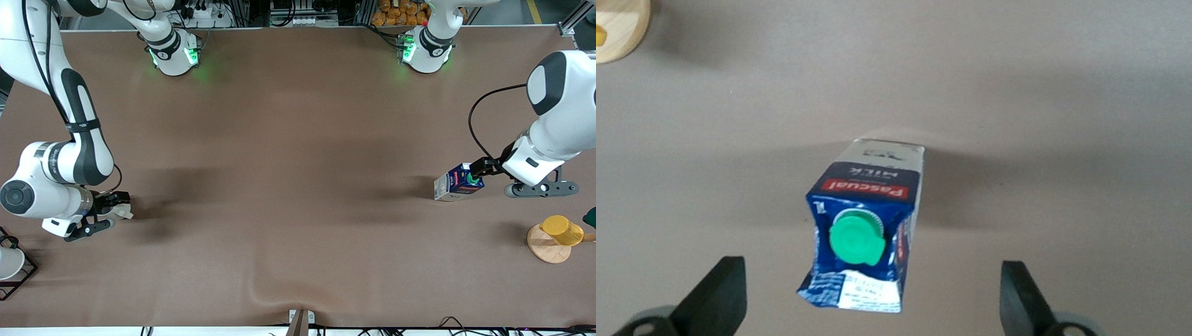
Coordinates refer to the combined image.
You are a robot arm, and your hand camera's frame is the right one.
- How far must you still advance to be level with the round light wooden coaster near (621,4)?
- ~29.8cm
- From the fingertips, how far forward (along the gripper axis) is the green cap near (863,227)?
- ~10.1cm
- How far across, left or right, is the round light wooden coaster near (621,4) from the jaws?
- 28.2cm left
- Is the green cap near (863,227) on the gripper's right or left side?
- left
